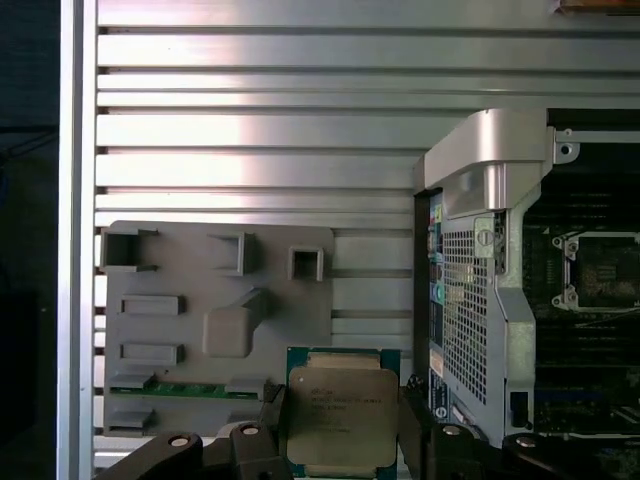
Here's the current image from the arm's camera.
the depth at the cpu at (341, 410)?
About 15.4 centimetres
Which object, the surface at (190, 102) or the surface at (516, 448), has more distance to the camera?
The surface at (190, 102)
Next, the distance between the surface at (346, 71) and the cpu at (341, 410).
About 33.3 centimetres
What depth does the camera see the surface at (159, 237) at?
About 38.4 centimetres
